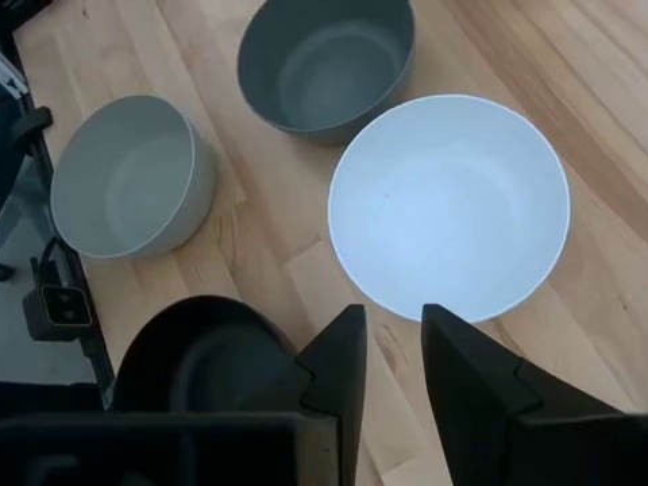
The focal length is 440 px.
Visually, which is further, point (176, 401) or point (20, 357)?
point (20, 357)

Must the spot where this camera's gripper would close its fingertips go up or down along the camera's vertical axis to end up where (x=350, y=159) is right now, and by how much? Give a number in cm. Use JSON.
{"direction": "up", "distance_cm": 7.9}

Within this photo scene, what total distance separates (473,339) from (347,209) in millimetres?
244

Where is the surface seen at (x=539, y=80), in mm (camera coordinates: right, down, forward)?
(184, -139, 360)

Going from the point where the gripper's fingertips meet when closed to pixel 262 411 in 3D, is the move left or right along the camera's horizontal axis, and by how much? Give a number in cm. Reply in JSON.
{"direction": "left", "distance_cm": 2.7}

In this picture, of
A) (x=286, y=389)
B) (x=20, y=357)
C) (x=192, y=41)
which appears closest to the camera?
(x=286, y=389)

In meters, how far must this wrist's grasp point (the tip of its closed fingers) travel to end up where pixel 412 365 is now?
0.248

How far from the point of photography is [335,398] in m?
0.062

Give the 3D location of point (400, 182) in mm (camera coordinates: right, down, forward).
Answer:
(63, -49, 355)

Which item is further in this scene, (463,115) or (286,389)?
(463,115)

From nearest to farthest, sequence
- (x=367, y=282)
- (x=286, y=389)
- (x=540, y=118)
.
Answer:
(x=286, y=389)
(x=367, y=282)
(x=540, y=118)

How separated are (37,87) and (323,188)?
42.6cm

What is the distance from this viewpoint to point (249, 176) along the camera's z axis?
17.18 inches

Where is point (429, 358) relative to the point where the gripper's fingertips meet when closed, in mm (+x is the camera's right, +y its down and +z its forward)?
(5, 7, -9)

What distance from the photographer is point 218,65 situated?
0.486 metres

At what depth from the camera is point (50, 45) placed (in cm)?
59.0

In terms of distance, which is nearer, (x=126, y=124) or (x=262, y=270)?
(x=262, y=270)

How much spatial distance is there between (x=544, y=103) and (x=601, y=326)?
7.34 inches

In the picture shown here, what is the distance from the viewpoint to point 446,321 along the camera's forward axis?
93mm

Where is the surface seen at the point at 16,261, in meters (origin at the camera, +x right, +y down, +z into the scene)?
(-1.208, 0.072, 1.819)

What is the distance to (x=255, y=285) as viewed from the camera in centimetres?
40.4

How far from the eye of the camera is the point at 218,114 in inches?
18.47

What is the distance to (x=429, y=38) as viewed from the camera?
1.334 feet

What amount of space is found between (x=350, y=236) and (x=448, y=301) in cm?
8.5

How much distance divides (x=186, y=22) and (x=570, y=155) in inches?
17.33

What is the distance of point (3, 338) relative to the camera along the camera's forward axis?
1.745 m

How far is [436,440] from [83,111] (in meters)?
0.525
